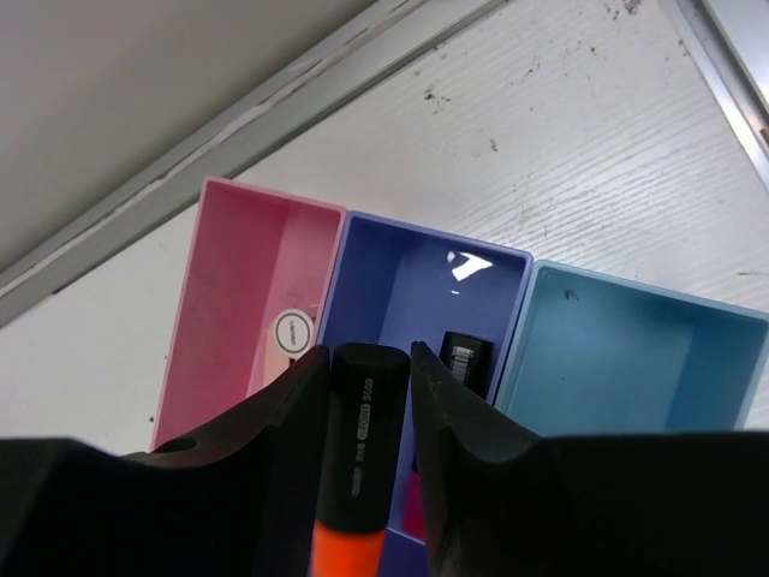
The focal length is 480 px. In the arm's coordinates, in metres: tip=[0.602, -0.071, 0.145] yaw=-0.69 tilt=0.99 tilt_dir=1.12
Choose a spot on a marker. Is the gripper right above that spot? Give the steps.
Marker: pixel (369, 373)
Spot straight below the gripper: (370, 353)
Offset right in the image ≈ 0.005 m
Offset up in the image ≈ -0.005 m
Image right, in the arm's axes = (cos(yaw), sin(yaw)) = (cos(-0.69), sin(-0.69)) = (0.771, -0.637)
Image up, in the arm's axes = (-sin(yaw), cos(yaw)) = (0.637, 0.771)
Move = offset right × image right + offset up × image up = 0.005 × (0.771, -0.637) + (-0.005) × (0.637, 0.771) = (0.001, -0.007) m
Target = tip + move = (0.602, -0.071) + (0.001, -0.007) = (0.603, -0.078) m
Distance to move = √(0.001² + (-0.007)²) = 0.007 m
Lined up (within 0.02 m)? 0.007 < 0.02, so yes
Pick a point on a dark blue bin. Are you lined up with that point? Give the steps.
Dark blue bin: pixel (410, 283)
Spot straight below the gripper: (370, 353)
Offset right in the image ≈ -0.018 m, after correcting for the viewing angle (in raw pixels, the point is right of the landing spot)
Offset up in the image ≈ 0.031 m
Image right, in the arm's axes = (cos(yaw), sin(yaw)) = (cos(-0.69), sin(-0.69)) = (0.771, -0.637)
Image up, in the arm's axes = (-sin(yaw), cos(yaw)) = (0.637, 0.771)
Move = offset right × image right + offset up × image up = -0.018 × (0.771, -0.637) + 0.031 × (0.637, 0.771) = (0.006, 0.035) m
Target = tip + move = (0.602, -0.071) + (0.006, 0.035) = (0.608, -0.036) m
Distance to move = √(0.006² + 0.035²) = 0.036 m
Lined up (within 0.02 m)? 0.036 ≥ 0.02, so no
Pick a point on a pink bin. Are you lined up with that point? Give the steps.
Pink bin: pixel (262, 253)
Spot straight below the gripper: (370, 353)
Offset right in the image ≈ -0.097 m
Offset up in the image ≈ 0.050 m
Image right, in the arm's axes = (cos(yaw), sin(yaw)) = (cos(-0.69), sin(-0.69)) = (0.771, -0.637)
Image up, in the arm's axes = (-sin(yaw), cos(yaw)) = (0.637, 0.771)
Move = offset right × image right + offset up × image up = -0.097 × (0.771, -0.637) + 0.050 × (0.637, 0.771) = (-0.043, 0.100) m
Target = tip + move = (0.602, -0.071) + (-0.043, 0.100) = (0.559, 0.029) m
Distance to move = √((-0.043)² + 0.100²) = 0.109 m
Lined up (within 0.02 m)? 0.109 ≥ 0.02, so no
